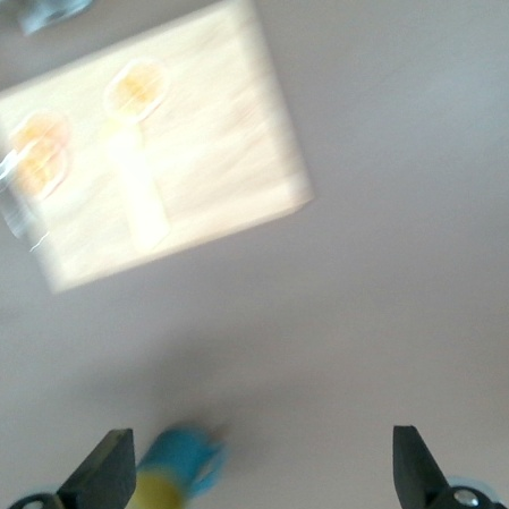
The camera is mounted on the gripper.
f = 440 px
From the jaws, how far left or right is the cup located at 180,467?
Left by 0.119 m
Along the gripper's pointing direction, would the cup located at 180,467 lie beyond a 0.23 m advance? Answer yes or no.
Yes
